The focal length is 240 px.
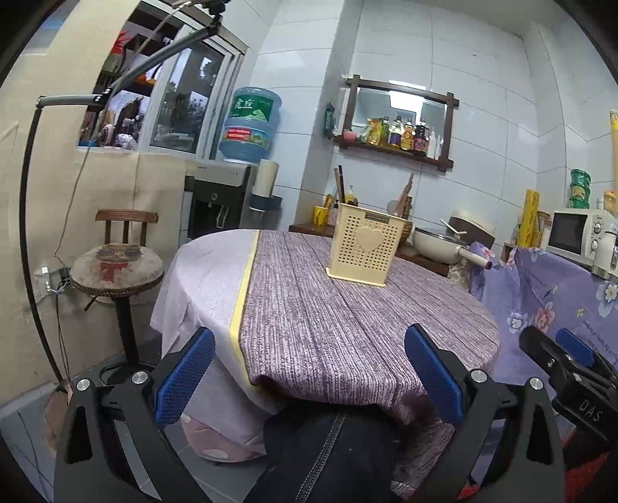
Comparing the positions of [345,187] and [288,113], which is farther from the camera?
[345,187]

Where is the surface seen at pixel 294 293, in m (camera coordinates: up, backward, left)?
(-0.053, -0.378, 0.024)

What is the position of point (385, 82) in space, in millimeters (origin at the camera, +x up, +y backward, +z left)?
(1172, -1193, -502)

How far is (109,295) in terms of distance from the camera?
43.0 cm

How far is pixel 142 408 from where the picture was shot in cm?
4.7

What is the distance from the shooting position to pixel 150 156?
2.561ft

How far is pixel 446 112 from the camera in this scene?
43.79 inches

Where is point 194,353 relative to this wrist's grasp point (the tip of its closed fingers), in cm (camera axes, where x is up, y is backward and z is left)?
(-0.5, 4.4, 4.9)

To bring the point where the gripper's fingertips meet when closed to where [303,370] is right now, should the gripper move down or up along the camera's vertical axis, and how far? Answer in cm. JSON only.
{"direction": "down", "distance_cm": 7.1}

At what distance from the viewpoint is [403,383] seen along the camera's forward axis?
0.682 ft

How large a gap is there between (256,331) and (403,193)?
46.2 cm

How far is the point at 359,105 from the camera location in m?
1.33

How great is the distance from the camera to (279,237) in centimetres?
76.0

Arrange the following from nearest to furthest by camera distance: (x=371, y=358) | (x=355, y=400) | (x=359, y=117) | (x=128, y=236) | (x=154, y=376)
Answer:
(x=154, y=376), (x=355, y=400), (x=371, y=358), (x=128, y=236), (x=359, y=117)

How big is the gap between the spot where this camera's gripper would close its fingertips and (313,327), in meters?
0.17

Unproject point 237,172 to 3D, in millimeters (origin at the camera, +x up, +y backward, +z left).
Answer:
(378, -947, 312)

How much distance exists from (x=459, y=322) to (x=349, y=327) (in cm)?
24.2

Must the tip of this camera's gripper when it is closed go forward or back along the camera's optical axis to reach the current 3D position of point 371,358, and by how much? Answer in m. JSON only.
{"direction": "forward", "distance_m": 0.113}

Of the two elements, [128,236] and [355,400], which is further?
[128,236]

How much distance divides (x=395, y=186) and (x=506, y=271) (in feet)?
2.75

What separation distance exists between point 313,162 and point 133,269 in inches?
40.65

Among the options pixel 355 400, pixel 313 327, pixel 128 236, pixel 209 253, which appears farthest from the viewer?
pixel 128 236

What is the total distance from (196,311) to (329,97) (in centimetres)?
134.7

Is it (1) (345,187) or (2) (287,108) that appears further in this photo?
(1) (345,187)

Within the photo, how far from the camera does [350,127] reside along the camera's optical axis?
1.37m

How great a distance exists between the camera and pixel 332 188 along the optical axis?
1490 millimetres

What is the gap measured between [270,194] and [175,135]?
1.959ft
